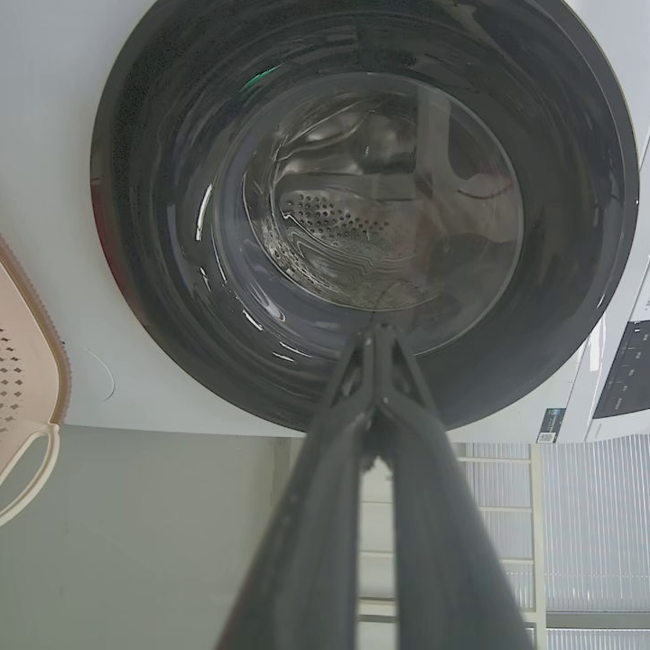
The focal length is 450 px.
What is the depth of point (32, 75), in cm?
37.7
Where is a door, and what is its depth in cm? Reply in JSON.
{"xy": [171, 298], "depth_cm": 46.0}
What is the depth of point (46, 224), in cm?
45.6
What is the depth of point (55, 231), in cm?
46.0
